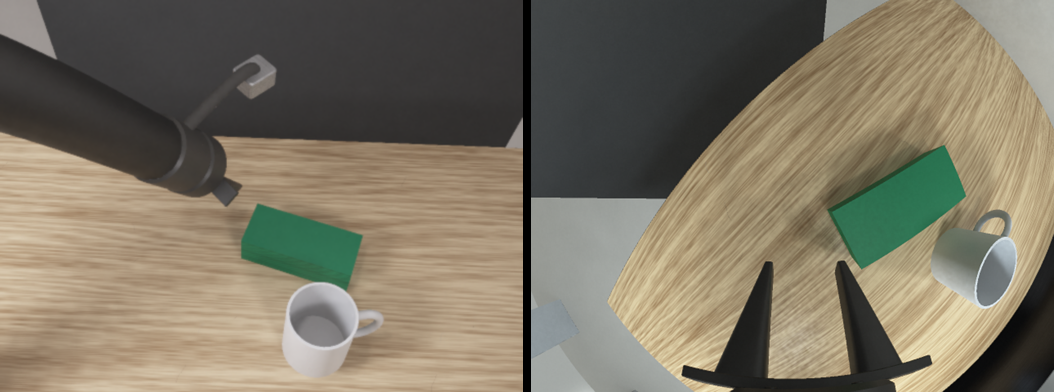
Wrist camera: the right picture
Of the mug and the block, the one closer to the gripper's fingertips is the block.
